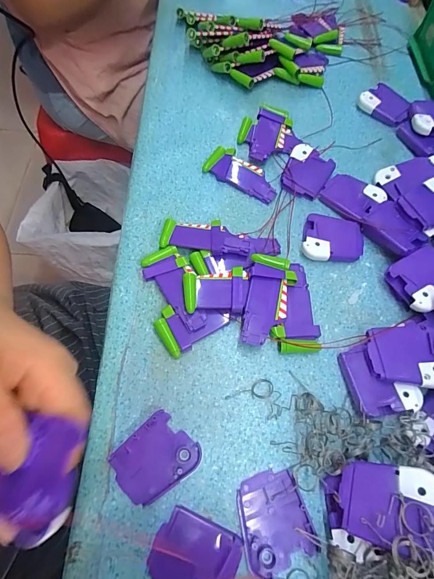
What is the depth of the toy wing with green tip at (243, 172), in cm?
38.0
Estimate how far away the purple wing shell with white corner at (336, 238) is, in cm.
34.1
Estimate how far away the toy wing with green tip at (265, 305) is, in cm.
30.9
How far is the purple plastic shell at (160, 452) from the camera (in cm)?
26.0
